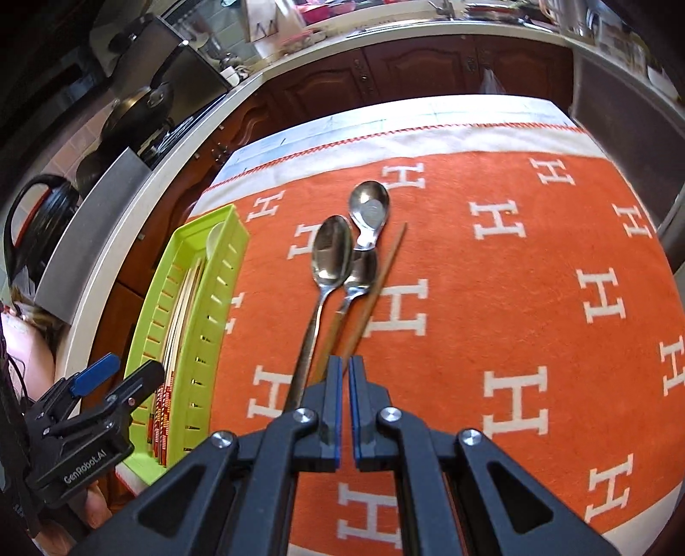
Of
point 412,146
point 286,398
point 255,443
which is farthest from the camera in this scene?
point 412,146

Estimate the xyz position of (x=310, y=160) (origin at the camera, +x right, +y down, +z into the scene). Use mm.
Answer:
(-46, -188, 329)

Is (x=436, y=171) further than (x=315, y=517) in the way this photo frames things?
Yes

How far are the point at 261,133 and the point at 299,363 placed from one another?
0.786 meters

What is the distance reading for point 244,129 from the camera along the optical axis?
0.614 m

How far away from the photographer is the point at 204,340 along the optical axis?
0.208 meters

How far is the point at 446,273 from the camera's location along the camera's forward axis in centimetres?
18.6

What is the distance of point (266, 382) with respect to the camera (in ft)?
0.641

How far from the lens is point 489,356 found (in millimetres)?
148

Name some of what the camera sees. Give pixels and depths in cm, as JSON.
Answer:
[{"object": "single wooden chopstick", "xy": [381, 278], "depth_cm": 20.0}, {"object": "small spoon", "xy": [370, 207], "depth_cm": 23.4}, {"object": "large spoon", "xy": [332, 256], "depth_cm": 21.0}]

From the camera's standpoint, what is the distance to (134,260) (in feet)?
1.153

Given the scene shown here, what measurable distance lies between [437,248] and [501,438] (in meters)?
0.149

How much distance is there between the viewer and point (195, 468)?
5.2 cm

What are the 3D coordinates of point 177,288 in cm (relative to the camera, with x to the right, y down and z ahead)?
(-21.4, -0.9, 29.0)

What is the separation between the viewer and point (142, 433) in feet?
0.649

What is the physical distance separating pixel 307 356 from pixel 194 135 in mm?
559

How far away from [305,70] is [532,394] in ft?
3.237

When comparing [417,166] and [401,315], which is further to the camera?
[417,166]
